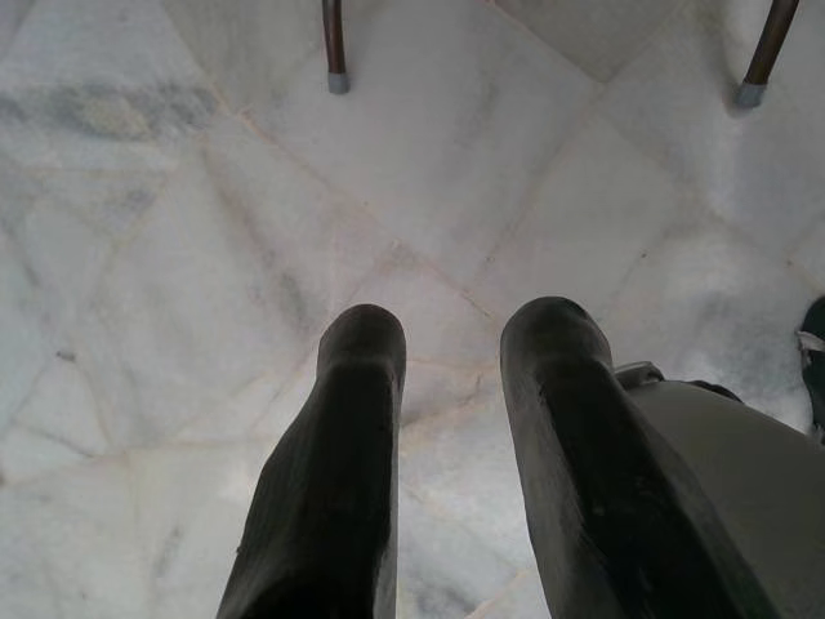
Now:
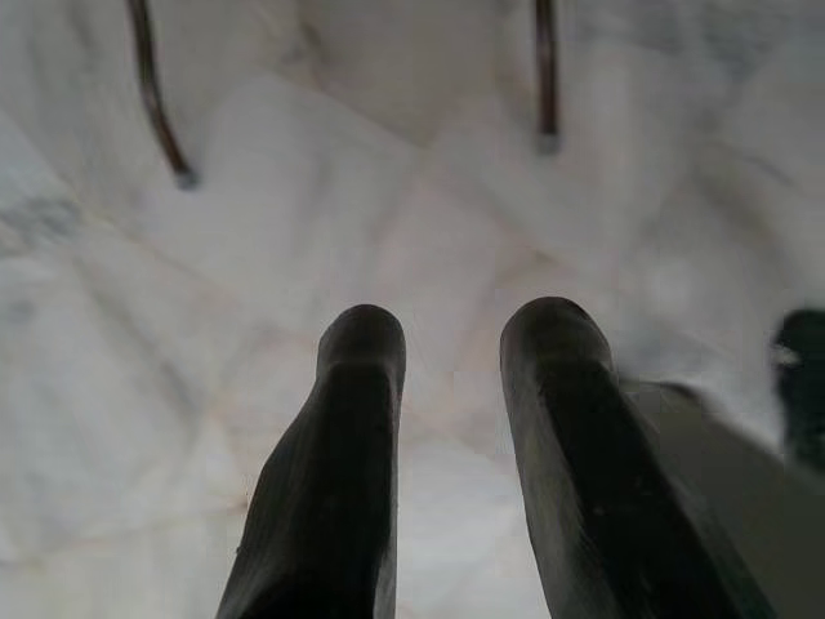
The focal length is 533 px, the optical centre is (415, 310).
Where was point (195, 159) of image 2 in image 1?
[351, 62]
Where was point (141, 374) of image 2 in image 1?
[257, 282]
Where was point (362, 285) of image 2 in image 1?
[511, 222]
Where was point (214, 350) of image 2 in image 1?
[342, 267]
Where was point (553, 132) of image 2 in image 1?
[764, 83]
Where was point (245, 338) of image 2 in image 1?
[377, 259]
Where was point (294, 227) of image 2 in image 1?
[448, 150]
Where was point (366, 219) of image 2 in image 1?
[528, 152]
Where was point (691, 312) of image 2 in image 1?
out of view
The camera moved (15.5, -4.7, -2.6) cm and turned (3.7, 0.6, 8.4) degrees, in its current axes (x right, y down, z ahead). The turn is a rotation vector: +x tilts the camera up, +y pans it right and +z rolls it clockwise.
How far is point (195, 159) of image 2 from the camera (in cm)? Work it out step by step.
In image 1: (351, 62)
Lens distortion: small
Corrected for the turn = (351, 62) rotated by (-3.7, -0.6, -8.4) degrees = (315, 114)
Shift in x = 315 - 195 = 120 px
Pixels from centre = 315 - 415 = -100 px
Depth = (focal length * move right - pixels from centre * move ahead) / shift = (533 * 15.5 - (-100) * (-2.6)) / 120 = (8261.5 - 260) / 120 = 8001.5 / 120 = 66.7 cm
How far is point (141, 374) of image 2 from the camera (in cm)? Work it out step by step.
In image 1: (257, 282)
Lens distortion: small
Corrected for the turn = (257, 282) rotated by (-3.7, -0.6, -8.4) degrees = (251, 340)
Shift in x = 251 - 141 = 110 px
Pixels from centre = 251 - 415 = -164 px
Depth = (focal length * move right - pixels from centre * move ahead) / shift = (533 * 15.5 - (-164) * (-2.6)) / 110 = (8261.5 - 426.4) / 110 = 7835.1 / 110 = 71.2 cm
